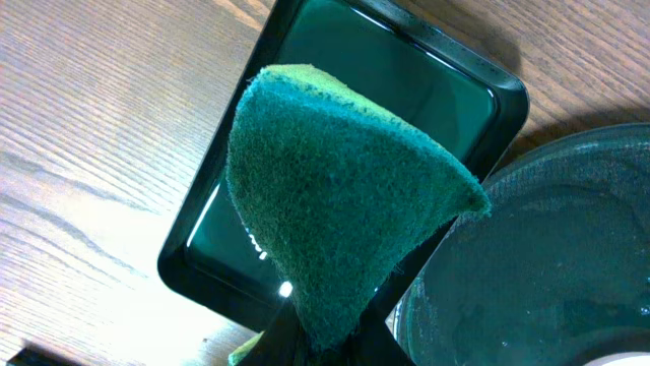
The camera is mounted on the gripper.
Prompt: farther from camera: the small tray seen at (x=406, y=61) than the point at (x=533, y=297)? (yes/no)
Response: no

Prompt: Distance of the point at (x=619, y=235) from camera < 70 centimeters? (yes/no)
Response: yes

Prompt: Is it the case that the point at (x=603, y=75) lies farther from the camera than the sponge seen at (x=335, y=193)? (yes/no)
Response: yes

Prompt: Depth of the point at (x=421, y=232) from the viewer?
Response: 7.2 centimeters

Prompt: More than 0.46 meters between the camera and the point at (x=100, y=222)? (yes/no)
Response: no

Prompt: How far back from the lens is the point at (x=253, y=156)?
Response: 6.8 centimeters

